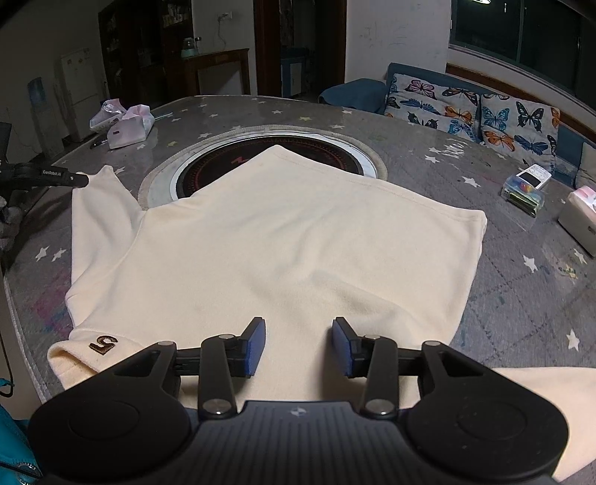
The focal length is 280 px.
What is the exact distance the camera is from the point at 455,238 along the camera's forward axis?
22.0 centimetres

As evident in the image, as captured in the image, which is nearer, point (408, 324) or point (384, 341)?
point (384, 341)

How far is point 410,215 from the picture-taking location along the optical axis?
0.248 metres

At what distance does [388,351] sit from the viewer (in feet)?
0.277

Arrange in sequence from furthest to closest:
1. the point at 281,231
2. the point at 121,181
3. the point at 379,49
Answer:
1. the point at 379,49
2. the point at 121,181
3. the point at 281,231

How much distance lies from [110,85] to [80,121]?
801mm

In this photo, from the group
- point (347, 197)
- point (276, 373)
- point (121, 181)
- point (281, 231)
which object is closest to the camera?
point (276, 373)

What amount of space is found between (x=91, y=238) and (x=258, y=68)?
2.590 meters

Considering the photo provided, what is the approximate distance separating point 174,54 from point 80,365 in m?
3.540

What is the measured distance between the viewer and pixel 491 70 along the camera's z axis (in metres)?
1.439

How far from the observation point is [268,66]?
2.170 metres

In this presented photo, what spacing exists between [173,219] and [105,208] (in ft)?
0.381

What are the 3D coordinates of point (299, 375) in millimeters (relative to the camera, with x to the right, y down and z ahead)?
(1, 66, 144)

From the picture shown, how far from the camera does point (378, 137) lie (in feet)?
1.361

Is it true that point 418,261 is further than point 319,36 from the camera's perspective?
No

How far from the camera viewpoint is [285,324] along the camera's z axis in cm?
16.9

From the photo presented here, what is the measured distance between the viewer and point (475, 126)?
4.510 ft

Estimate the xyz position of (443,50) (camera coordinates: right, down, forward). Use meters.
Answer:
(1.030, -1.477, 1.350)

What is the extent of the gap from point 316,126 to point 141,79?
10.771 ft

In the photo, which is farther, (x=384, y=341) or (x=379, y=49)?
(x=379, y=49)

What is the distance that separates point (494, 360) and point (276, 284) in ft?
0.542

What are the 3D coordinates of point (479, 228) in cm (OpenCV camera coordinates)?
(17.3, -2.8, 22.3)

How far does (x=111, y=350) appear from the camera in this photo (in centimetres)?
13.0
